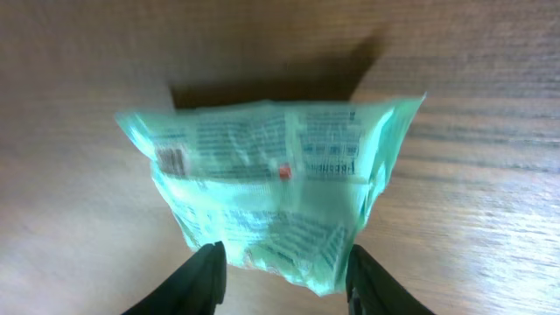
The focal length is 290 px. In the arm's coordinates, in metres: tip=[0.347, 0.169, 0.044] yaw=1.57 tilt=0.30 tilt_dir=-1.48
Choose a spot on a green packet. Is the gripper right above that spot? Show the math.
Green packet: pixel (271, 169)
Spot straight below the gripper: (309, 182)
Gap right in the image ≈ -0.008 m
Gap up in the image ≈ 0.023 m
Image right, in the arm's axes = (cos(yaw), sin(yaw)) = (cos(1.57), sin(1.57)) = (0.001, 1.000)
Image up, in the arm's axes = (-sin(yaw), cos(yaw)) = (-1.000, 0.001)
Move = gap right * image right + gap up * image up = -0.008 * (0.001, 1.000) + 0.023 * (-1.000, 0.001) = (-0.023, -0.008) m
Target = tip + move = (0.347, 0.169) + (-0.023, -0.008) = (0.324, 0.161) m
Length of the move = sqrt((-0.023)^2 + (-0.008)^2) = 0.024 m
Lined up (within 0.02 m)? 0.024 >= 0.02, so no
